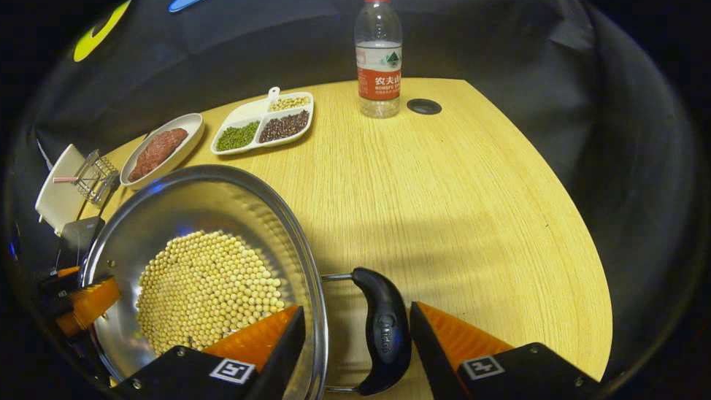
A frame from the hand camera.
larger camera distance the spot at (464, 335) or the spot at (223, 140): the spot at (223, 140)
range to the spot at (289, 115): 0.334 meters
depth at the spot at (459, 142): 0.273 meters
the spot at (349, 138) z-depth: 0.294 meters
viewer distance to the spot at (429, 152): 0.264 meters
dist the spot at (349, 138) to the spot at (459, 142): 0.143 meters
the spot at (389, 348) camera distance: 0.100 meters
